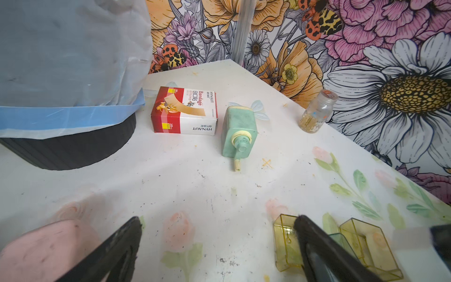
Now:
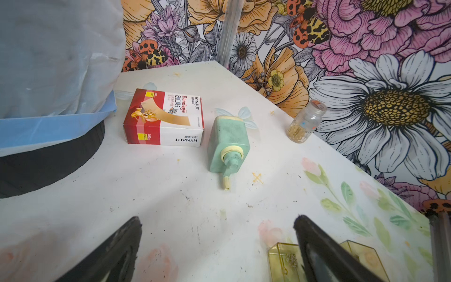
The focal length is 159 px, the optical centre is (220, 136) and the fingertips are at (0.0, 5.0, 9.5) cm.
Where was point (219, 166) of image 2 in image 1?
[231, 150]
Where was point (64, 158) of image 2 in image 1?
[108, 141]
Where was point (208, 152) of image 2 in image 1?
[221, 139]
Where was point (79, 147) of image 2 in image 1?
[118, 133]
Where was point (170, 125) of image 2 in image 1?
[188, 116]
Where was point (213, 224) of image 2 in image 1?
[224, 198]
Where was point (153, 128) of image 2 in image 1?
[175, 118]
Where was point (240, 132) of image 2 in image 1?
[248, 119]
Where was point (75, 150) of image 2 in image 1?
[116, 135]
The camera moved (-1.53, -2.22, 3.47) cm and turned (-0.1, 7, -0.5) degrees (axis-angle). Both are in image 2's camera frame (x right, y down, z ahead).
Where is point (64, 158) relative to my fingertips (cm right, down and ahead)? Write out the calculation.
Match in image 1: (108, 141)
Lens distortion: small
With the camera's turn undone = (108, 141) rotated by (0.1, -7, 0.5) degrees = (76, 140)
Disparity in y = 140 - 158 = -18 px
Pixels from centre = 140 - 136 = 4 px
Depth = (focal length · move down - pixels from centre · move ahead) / disparity = (159 · (-2.22) - 4 · 3.47) / (-18) = (-352.98 - 13.88) / (-18) = -366.86 / (-18) = 20.4 cm
Right of the camera = (x - centre x) · depth / focal length = (64 - 220) · 20.4 / 159 = -20.0 cm
Down from the camera = (y - centre y) · depth / focal length = (158 - 136) · 20.4 / 159 = 2.8 cm
From the fingertips = (right, down, depth) - fingertips = (-20.0, 2.8, 20.4) - (0.0, 5.0, 9.5) = (-20.0, -2.2, 10.9) cm
Would the fingertips close on that exact spot? no
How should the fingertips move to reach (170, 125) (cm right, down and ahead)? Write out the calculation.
Match in image 1: (188, 116)
Lens distortion: small
With the camera's turn undone = (188, 116) rotated by (0.1, -7, 0.5) degrees = (167, 115)
Disparity in y = 115 - 125 = -10 px
Pixels from centre = 115 - 136 = -21 px
Depth = (focal length · move down - pixels from centre · move ahead) / disparity = (159 · (-2.22) - (-21) · 3.47) / (-10) = (-352.98 - (-72.87)) / (-10) = -280.11 / (-10) = 28.0 cm
Right of the camera = (x - centre x) · depth / focal length = (170 - 220) · 28.0 / 159 = -8.8 cm
Down from the camera = (y - centre y) · depth / focal length = (125 - 136) · 28.0 / 159 = -1.9 cm
From the fingertips = (right, down, depth) - fingertips = (-8.8, -1.9, 28.0) - (0.0, 5.0, 9.5) = (-8.8, -6.9, 18.5) cm
Would the fingertips close on that exact spot? no
